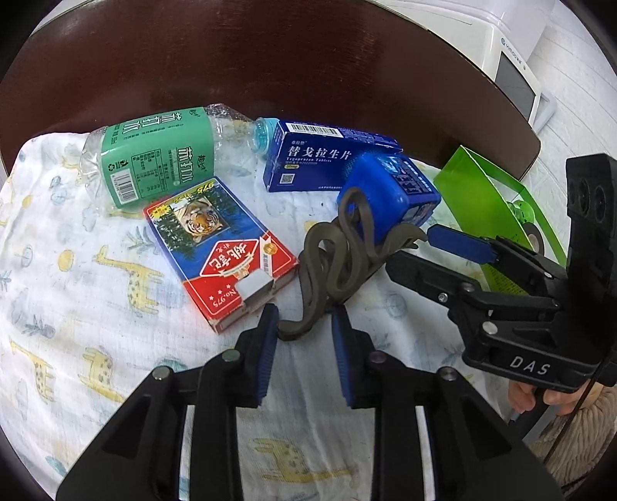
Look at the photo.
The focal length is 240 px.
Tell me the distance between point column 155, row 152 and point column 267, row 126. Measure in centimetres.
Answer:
About 9.0 cm.
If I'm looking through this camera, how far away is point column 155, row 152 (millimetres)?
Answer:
About 112 mm.
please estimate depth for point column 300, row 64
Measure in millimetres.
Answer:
About 149 mm.
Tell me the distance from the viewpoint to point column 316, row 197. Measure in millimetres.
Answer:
About 189 mm.
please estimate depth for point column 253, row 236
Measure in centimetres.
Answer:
About 13.2 cm.
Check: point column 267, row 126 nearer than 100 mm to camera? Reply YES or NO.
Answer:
NO.
